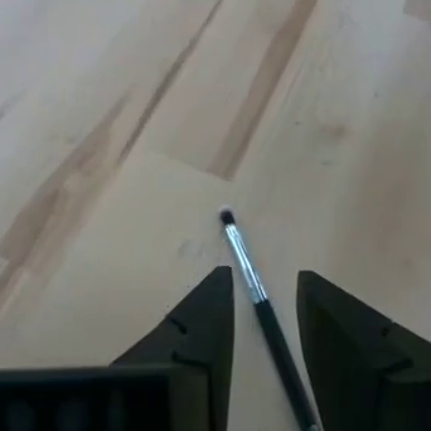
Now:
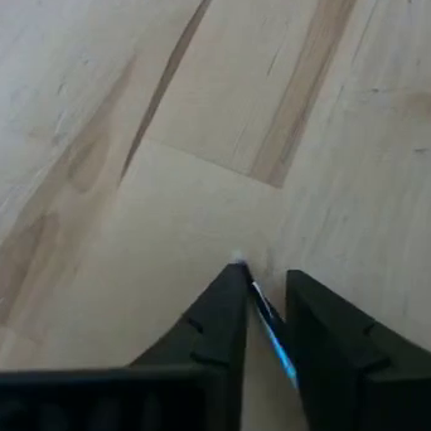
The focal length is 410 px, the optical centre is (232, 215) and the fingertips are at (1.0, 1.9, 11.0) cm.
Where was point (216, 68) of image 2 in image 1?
[189, 100]
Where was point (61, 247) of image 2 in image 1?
[70, 213]
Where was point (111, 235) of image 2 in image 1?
[107, 205]
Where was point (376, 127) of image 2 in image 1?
[297, 146]
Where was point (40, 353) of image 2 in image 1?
[46, 289]
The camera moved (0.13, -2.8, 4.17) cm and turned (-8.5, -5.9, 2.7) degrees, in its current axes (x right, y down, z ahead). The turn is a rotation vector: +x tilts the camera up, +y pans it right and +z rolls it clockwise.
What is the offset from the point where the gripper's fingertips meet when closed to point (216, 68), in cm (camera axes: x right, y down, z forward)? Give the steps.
Same point in image 1: (189, 100)
Lens distortion: small
Corrected for the turn = (189, 100) rotated by (8.5, 5.9, -2.7) degrees = (223, 33)
Disparity in y = 33 - 68 = -35 px
Pixels from centre = 33 - 215 = -182 px
Depth = (focal length · move down - pixels from centre · move ahead) / disparity = (410 · (-2.8) - (-182) · 4.17) / (-35) = (-1148 - (-758.94)) / (-35) = -389.06 / (-35) = 11.1 cm
Right of the camera = (x - centre x) · depth / focal length = (216 - 232) · 11.1 / 410 = -0.4 cm
Down from the camera = (y - centre y) · depth / focal length = (68 - 215) · 11.1 / 410 = -4.0 cm
Offset = (right, down, depth) - fingertips = (-0.4, -4.0, 11.1) - (1.0, 1.9, 11.0) = (-1.4, -5.9, 0.1) cm
Would closing now pinch that exact spot? no
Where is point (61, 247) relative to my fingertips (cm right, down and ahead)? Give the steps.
Same point in image 1: (70, 213)
Lens distortion: small
Corrected for the turn = (70, 213) rotated by (8.5, 5.9, -2.7) degrees = (114, 159)
Disparity in y = 159 - 247 = -88 px
Pixels from centre = 159 - 215 = -56 px
Depth = (focal length · move down - pixels from centre · move ahead) / disparity = (410 · (-2.8) - (-56) · 4.17) / (-88) = (-1148 - (-233.52)) / (-88) = -914.48 / (-88) = 10.4 cm
Right of the camera = (x - centre x) · depth / focal length = (61 - 232) · 10.4 / 410 = -4.3 cm
Down from the camera = (y - centre y) · depth / focal length = (247 - 215) · 10.4 / 410 = 0.8 cm
Offset = (right, down, depth) - fingertips = (-4.3, 0.8, 10.4) - (1.0, 1.9, 11.0) = (-5.3, -1.1, -0.6) cm
Would closing now pinch that exact spot? no
